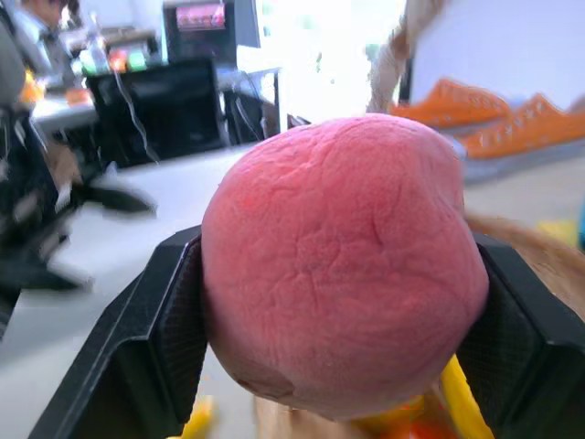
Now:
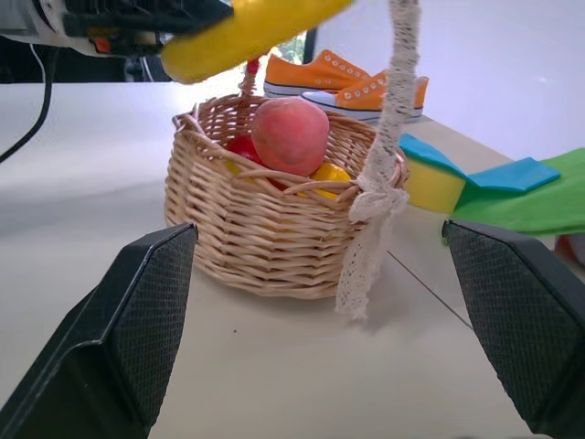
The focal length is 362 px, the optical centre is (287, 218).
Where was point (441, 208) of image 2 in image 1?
out of view
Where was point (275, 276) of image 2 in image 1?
out of view
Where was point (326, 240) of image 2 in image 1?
out of view
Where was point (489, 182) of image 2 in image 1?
out of view
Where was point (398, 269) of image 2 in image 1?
out of view
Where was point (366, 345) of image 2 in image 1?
out of view
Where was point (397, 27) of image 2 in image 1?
out of view
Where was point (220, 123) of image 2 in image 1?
hidden
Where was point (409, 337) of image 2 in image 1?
out of view
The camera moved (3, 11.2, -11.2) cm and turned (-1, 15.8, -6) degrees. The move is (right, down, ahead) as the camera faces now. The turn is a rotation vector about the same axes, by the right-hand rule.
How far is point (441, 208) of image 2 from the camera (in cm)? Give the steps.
Same point in image 1: out of view, so can't triangulate
Estimated depth ≈ 44.7 cm
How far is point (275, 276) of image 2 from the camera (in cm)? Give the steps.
Same point in image 1: out of view, so can't triangulate
Estimated depth ≈ 25.8 cm
